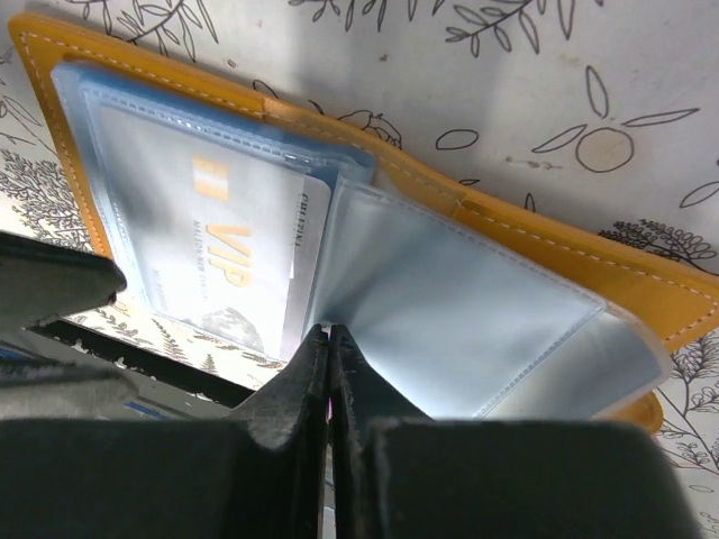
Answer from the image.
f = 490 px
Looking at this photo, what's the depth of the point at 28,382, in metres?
0.095 m.
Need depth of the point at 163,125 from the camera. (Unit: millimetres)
The point at 163,125 sits about 101 mm away.
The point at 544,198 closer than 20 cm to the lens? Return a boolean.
True
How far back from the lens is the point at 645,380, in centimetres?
Roughly 9.3 cm from the viewpoint.
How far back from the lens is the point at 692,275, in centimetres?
Its depth is about 9.7 cm.
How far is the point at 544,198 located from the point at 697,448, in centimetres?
Around 10.7 cm.
